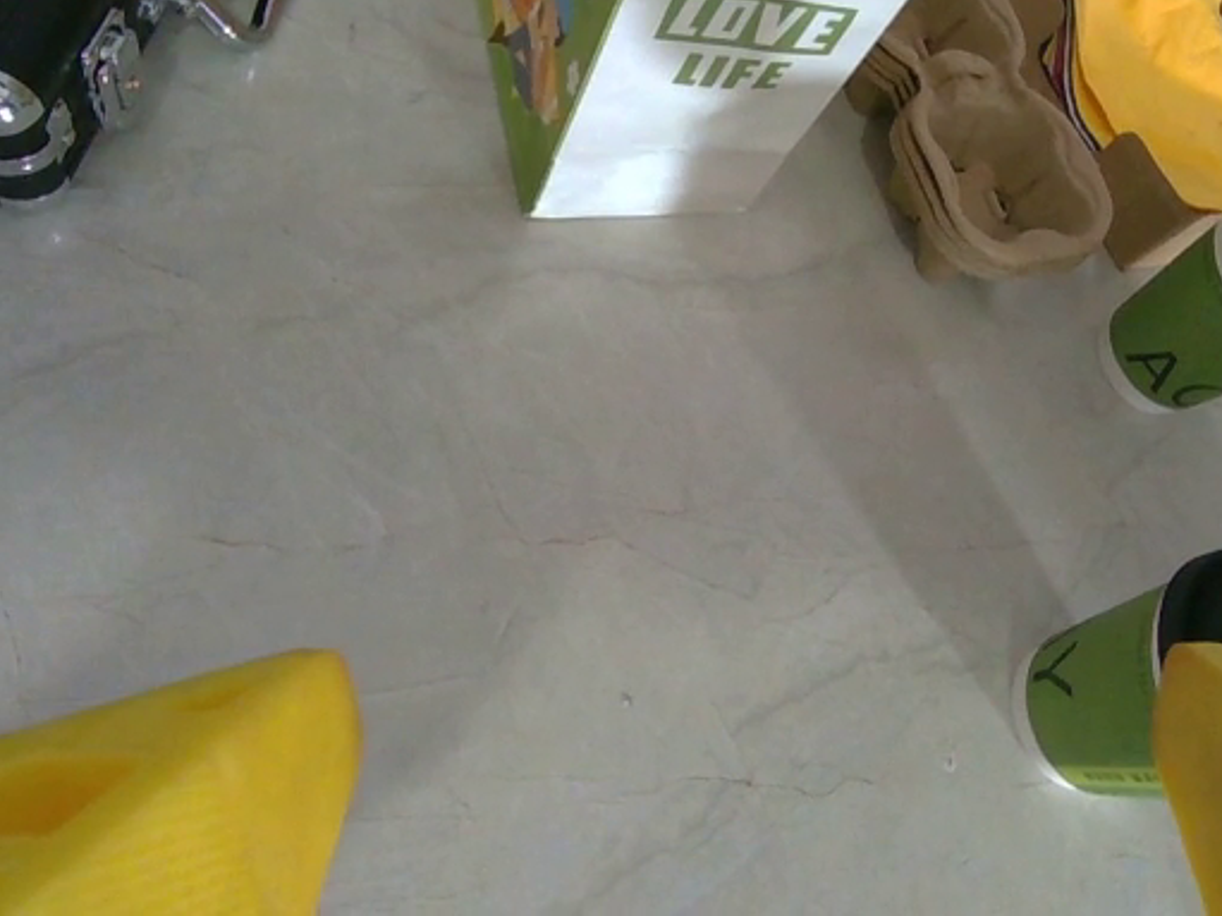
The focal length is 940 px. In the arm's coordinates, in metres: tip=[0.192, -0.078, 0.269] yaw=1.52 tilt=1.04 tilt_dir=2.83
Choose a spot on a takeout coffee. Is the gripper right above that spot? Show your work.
Takeout coffee: pixel (1098, 697)
Where the gripper would land: (419, 830)
Offset right in the image ≈ 0.232 m
Offset up in the image ≈ 0.046 m
Image right, in the arm's axes = (cos(yaw), sin(yaw)) = (cos(1.52), sin(1.52)) = (0.051, 0.999)
Image up, in the arm's axes = (-sin(yaw), cos(yaw)) = (-0.999, 0.051)
Move = offset right × image right + offset up × image up = 0.232 × (0.051, 0.999) + 0.046 × (-0.999, 0.051) = (-0.034, 0.234) m
Target = tip + move = (0.192, -0.078) + (-0.034, 0.234) = (0.158, 0.156) m
Distance to move = √((-0.034)² + 0.234²) = 0.236 m
Lined up (within 0.02 m)? 0.236 ≥ 0.02, so no
